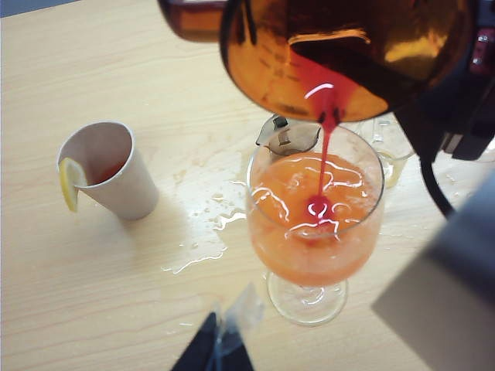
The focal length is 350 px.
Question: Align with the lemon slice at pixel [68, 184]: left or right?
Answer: left

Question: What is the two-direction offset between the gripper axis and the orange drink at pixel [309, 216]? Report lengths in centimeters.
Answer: right by 3.8 cm / down by 2.7 cm

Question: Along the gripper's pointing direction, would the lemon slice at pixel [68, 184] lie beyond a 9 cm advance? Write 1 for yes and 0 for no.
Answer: 1

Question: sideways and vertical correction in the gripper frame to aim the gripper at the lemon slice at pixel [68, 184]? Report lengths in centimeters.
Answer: left by 14.7 cm / down by 6.1 cm

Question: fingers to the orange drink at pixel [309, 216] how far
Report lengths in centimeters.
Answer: 10.5 cm

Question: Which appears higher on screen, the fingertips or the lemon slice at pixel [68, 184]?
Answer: the lemon slice at pixel [68, 184]

